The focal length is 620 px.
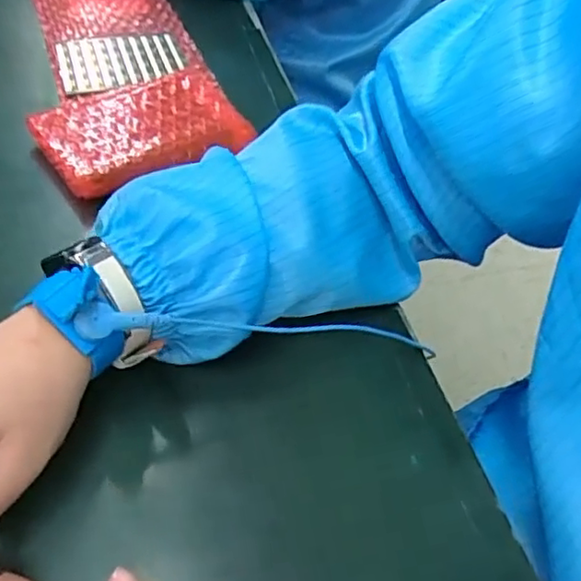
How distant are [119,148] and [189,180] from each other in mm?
133

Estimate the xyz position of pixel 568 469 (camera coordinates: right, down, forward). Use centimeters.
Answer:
(11.9, 7.7, 26.6)

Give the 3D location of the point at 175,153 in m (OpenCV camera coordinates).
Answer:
(-0.075, -0.088, 0.413)

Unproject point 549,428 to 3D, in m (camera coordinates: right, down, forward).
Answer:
(0.111, 0.060, 0.269)

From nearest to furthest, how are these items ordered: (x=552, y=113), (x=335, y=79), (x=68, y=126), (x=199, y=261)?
(x=552, y=113) < (x=199, y=261) < (x=68, y=126) < (x=335, y=79)

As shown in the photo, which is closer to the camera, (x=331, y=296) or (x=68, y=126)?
(x=331, y=296)

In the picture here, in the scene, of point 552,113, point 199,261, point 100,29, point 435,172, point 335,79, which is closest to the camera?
point 552,113

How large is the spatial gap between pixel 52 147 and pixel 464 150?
26.3cm

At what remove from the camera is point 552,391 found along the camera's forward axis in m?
0.263

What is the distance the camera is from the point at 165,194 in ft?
0.945

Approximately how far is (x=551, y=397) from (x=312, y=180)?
0.149m

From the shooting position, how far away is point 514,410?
399 mm

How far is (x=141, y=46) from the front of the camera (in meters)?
0.538

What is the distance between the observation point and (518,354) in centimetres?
124.0

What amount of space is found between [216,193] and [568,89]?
14.9 centimetres

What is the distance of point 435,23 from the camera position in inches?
11.89

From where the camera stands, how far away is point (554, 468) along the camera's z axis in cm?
26.9

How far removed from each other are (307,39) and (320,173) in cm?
48.1

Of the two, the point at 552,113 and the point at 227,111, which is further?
the point at 227,111

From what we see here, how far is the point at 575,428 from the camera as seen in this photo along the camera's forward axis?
262mm

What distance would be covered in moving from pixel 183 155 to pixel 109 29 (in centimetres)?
22.2

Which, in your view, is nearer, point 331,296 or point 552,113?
point 552,113

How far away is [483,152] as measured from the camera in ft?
0.850
